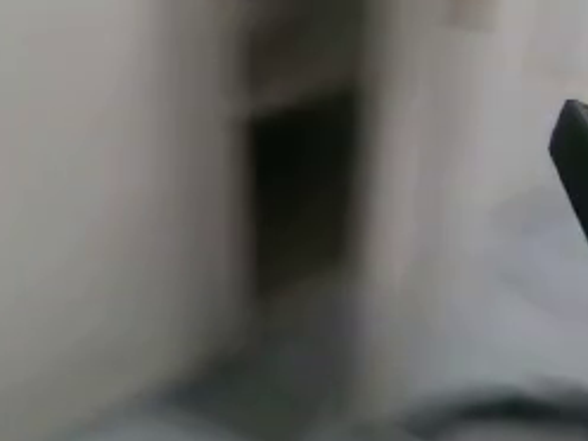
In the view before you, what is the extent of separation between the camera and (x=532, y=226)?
1.140 meters

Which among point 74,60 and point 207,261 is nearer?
point 74,60

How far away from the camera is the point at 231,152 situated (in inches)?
25.97

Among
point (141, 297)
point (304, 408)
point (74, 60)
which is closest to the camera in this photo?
point (74, 60)

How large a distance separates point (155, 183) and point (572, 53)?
0.499m

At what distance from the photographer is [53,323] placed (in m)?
0.661

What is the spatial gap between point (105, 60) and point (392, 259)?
0.480 metres

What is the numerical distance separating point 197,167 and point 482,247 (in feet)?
1.903

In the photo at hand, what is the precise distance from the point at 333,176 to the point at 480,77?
0.177 meters

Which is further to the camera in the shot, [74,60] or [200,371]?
[200,371]

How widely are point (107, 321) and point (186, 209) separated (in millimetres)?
134

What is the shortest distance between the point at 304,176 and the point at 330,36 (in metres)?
0.157

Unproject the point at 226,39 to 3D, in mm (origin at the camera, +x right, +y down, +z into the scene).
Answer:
(-52, -137, 574)

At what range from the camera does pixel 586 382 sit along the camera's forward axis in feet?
3.231

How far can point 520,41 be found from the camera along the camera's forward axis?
2.573 ft

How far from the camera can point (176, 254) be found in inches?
27.45

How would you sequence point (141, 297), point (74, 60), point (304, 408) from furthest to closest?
1. point (304, 408)
2. point (141, 297)
3. point (74, 60)

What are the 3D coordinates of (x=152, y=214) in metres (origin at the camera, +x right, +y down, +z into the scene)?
(-0.121, -0.005, 0.645)

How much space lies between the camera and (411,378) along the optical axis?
966mm

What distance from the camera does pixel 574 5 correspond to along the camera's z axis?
80.7 cm

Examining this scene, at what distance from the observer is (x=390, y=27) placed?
2.192ft

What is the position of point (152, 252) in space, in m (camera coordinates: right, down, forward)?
(-0.126, 0.028, 0.676)
